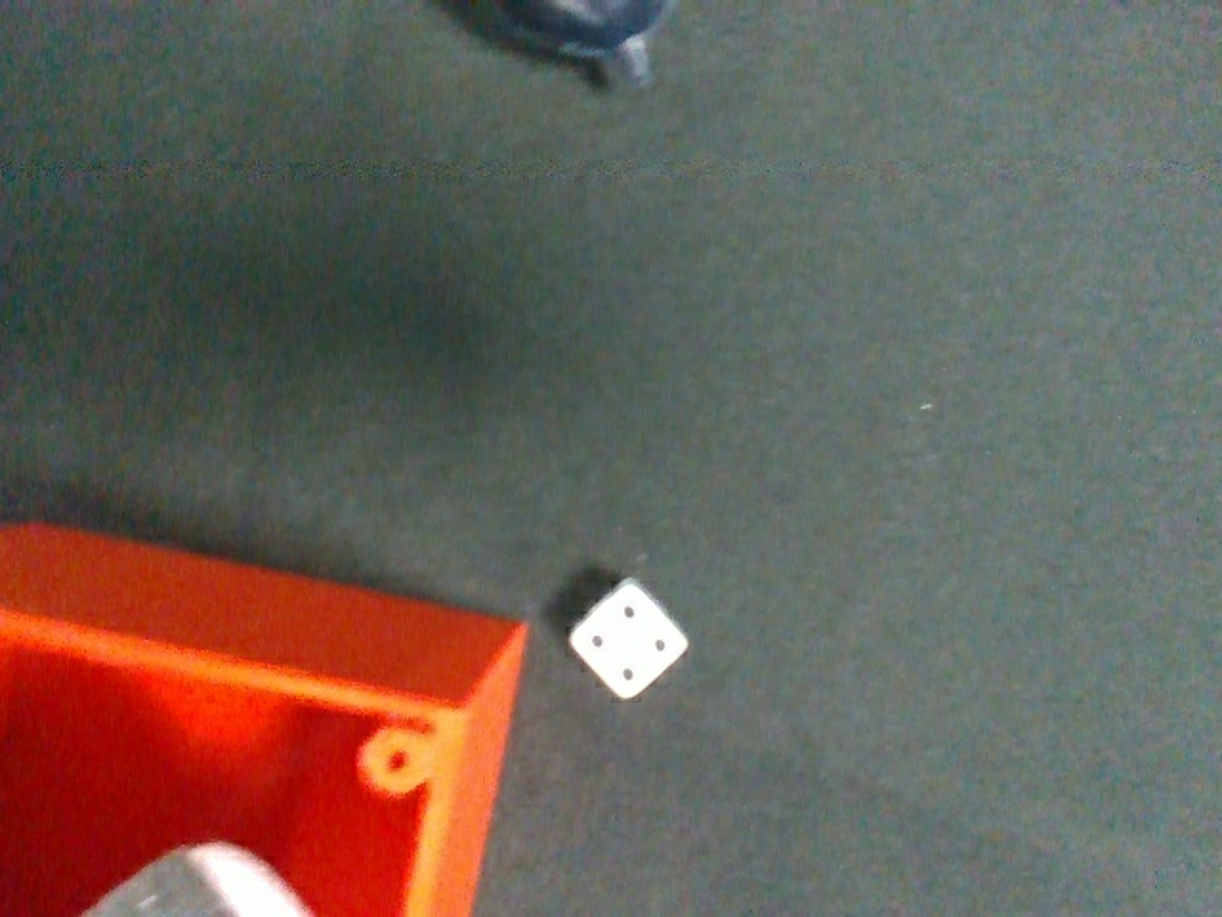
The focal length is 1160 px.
**Question:** In the real world, how wide is the white die at [629, 640]?
**Answer:** 1.8 centimeters

**Question:** What's the depth of the white die at [629, 640] in this frame?
**Answer:** 21.7 centimeters

**Question:** What is the direct line distance between the white die at [629, 640] and the red pot at [249, 744]?
**Answer:** 8.1 centimeters

